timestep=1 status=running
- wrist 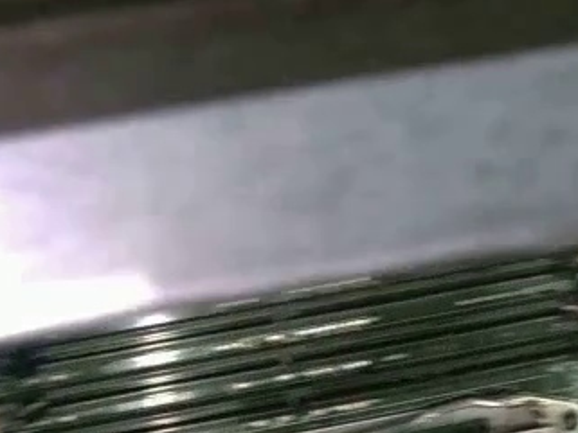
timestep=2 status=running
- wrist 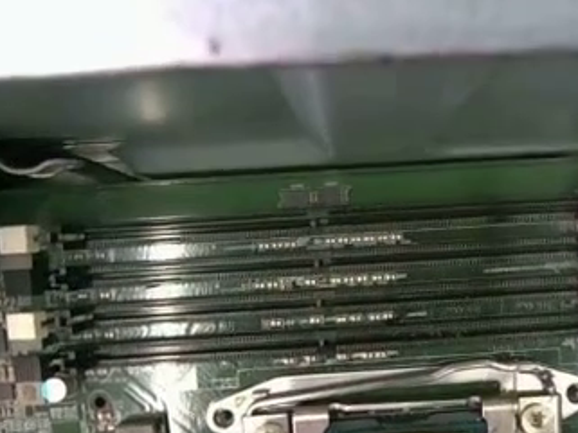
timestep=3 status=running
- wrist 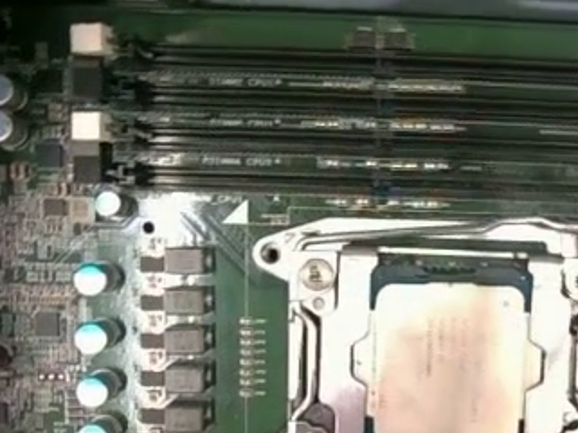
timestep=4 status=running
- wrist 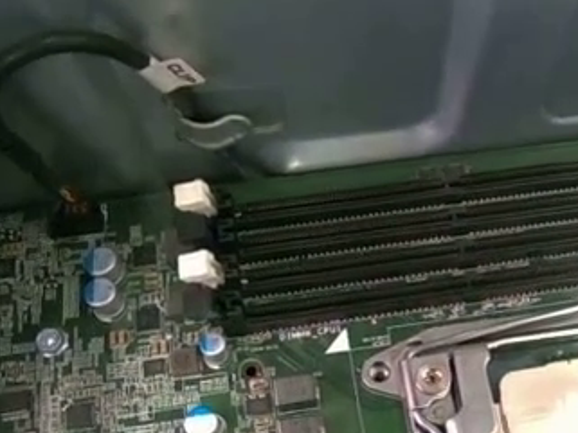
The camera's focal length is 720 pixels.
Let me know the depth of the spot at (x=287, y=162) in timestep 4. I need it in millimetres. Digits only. 213
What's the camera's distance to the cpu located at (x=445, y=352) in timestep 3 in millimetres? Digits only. 182
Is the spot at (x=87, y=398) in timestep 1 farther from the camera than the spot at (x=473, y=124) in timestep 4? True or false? false
